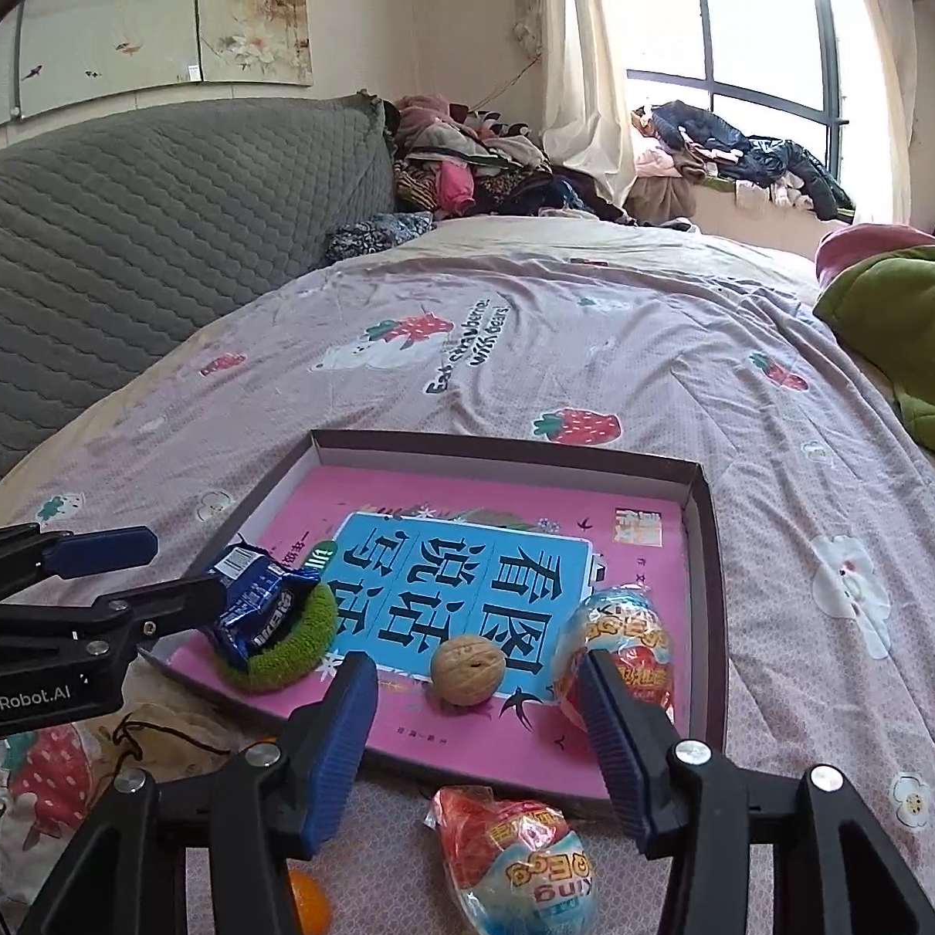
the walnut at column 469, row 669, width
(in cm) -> approx. 3.3 cm
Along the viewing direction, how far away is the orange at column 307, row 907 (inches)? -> approx. 5.1 in
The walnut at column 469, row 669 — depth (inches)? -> approx. 8.0 in
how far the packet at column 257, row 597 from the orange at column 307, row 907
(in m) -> approx. 0.151 m
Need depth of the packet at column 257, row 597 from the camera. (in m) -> approx. 0.223 m
